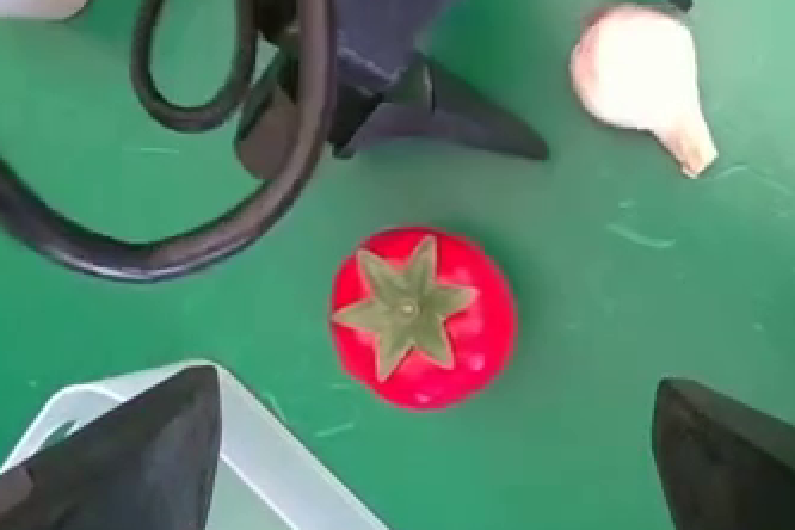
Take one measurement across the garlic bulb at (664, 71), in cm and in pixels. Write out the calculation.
Physical span ≈ 3.4 cm
Endpoints: (630, 127), (688, 34)
Span in the image = √((688 - 630)² + (127 - 34)²) = 110 px
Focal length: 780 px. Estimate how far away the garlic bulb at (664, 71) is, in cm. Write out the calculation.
Depth = focal length × physical span / span in the image = 780 × 3.4 / 110 = 24.1 cm
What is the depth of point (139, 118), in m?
0.35
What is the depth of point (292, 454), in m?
0.34
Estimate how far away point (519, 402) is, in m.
0.32
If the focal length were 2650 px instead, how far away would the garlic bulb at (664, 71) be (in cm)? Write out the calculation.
Depth = focal length × physical span / span in the image = 2650 × 3.4 / 110 = 81.9 cm
